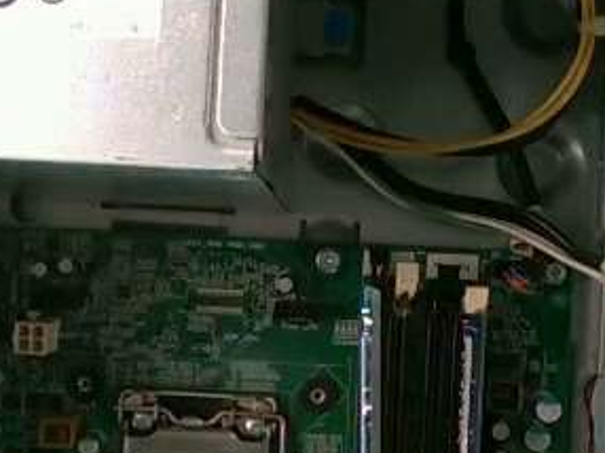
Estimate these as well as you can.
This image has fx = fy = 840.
**How far is the surface at (96, 278) to the surface at (546, 11)?
Options: 5 inches | 7 inches**
7 inches

**By what amount is the surface at (96, 278) deeper than the surface at (161, 79)?
Options: 4 inches | 6 inches**
6 inches

**how far away is the surface at (483, 180) from the camera in this shot
Options: 5 inches | 11 inches | 1 inch | 3 inches**
11 inches

**Next, the distance between the surface at (242, 164) and the surface at (426, 47).
Options: 3 inches | 4 inches | 7 inches**
7 inches

